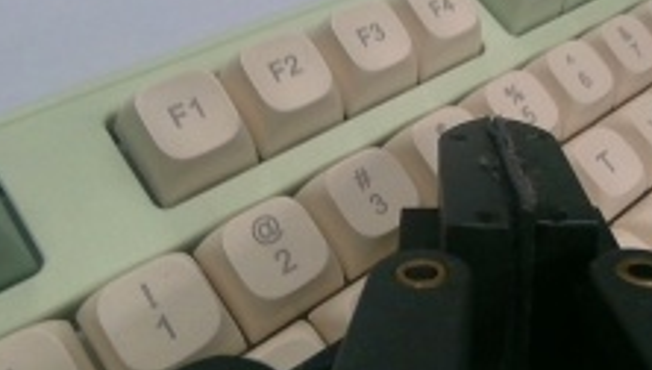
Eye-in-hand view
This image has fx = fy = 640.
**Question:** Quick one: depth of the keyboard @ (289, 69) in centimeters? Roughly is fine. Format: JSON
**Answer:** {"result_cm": 11}

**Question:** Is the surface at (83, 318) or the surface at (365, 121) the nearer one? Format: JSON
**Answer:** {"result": "surface at (83, 318)"}

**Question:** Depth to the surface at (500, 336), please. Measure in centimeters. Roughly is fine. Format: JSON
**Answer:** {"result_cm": 7}

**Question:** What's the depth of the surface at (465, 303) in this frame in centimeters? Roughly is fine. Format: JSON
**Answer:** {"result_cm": 6}

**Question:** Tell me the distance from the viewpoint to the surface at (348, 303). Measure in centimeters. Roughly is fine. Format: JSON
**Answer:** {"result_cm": 10}

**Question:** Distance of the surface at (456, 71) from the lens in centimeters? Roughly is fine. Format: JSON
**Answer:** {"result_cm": 13}

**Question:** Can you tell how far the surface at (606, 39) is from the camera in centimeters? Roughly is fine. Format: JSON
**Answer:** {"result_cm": 13}

